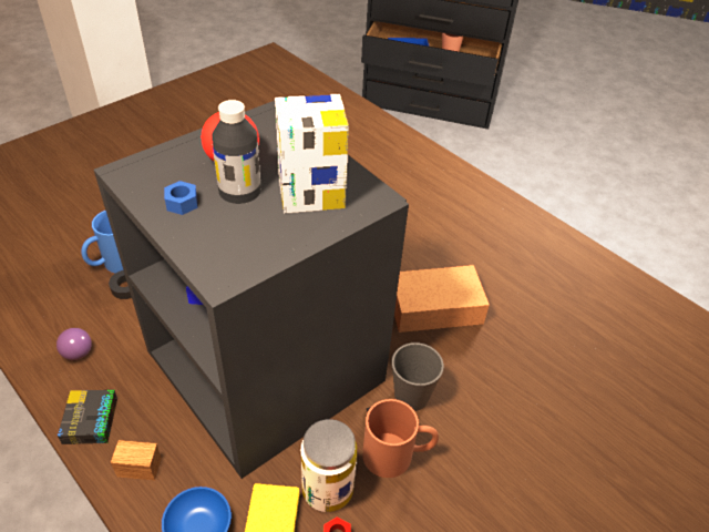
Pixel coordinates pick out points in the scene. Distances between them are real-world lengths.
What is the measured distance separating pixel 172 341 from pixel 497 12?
6.421 ft

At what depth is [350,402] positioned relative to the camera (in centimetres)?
113.3

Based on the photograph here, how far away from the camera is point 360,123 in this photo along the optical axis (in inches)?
68.07

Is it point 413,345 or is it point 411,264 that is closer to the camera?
point 413,345

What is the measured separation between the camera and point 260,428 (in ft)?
3.214

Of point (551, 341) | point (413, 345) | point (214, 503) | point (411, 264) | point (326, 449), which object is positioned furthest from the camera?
point (411, 264)

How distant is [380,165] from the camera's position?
1608 mm

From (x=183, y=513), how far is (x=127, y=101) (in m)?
1.161

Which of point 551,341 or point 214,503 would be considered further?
point 551,341

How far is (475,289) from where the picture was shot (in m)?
1.259

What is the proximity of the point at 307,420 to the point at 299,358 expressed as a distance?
0.579 ft

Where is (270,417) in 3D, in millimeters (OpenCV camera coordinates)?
(-123, 223, 979)

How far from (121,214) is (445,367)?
0.613 m

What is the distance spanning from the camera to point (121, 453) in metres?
1.007

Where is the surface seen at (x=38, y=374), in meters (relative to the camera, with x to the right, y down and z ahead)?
(-0.548, 0.187, 1.154)

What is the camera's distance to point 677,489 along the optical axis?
3.462 ft

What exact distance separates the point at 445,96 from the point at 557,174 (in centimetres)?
57.9

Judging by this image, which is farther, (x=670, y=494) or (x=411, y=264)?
(x=411, y=264)

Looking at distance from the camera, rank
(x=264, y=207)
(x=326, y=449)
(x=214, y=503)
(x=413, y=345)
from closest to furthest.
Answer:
1. (x=264, y=207)
2. (x=326, y=449)
3. (x=214, y=503)
4. (x=413, y=345)

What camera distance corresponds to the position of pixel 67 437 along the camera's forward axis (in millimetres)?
1048

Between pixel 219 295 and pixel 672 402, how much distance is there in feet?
2.785

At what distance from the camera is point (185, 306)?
997mm

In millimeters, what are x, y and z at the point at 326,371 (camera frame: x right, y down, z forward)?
(-43, 160, 1009)
